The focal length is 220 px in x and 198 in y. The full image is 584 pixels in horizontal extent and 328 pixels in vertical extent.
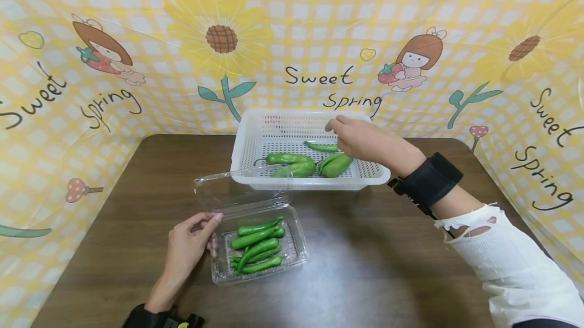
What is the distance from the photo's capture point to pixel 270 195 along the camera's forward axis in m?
0.471

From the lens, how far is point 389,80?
542 mm

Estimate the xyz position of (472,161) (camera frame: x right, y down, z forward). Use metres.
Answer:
(0.522, -0.010, 0.675)

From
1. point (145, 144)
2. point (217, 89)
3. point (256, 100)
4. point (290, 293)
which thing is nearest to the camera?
point (290, 293)

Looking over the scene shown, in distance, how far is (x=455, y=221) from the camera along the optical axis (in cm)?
29.2

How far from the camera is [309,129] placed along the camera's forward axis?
2.173 ft

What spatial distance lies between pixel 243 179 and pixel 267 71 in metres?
0.271

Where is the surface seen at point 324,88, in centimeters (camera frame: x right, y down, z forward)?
(5.7, -20.8, 54.9)

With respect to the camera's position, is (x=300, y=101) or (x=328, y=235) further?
(x=300, y=101)

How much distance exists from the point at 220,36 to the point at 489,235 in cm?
54.2

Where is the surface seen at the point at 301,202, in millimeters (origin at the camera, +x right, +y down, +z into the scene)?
(1, 108, 554)

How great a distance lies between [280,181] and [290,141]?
232 millimetres

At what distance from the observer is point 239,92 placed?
544 mm

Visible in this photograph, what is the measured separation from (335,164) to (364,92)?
219 mm

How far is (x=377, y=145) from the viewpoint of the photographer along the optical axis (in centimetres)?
33.2

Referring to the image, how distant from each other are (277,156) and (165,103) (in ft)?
0.998

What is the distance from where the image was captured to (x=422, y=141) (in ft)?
2.423

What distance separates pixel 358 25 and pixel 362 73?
4.58 inches

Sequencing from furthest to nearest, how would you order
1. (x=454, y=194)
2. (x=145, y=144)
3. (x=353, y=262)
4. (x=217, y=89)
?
(x=145, y=144), (x=217, y=89), (x=353, y=262), (x=454, y=194)

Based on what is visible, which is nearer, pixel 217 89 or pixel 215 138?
pixel 217 89

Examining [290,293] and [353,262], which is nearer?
[290,293]

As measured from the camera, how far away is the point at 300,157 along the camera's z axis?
1.960 ft

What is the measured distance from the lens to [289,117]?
2.072 feet
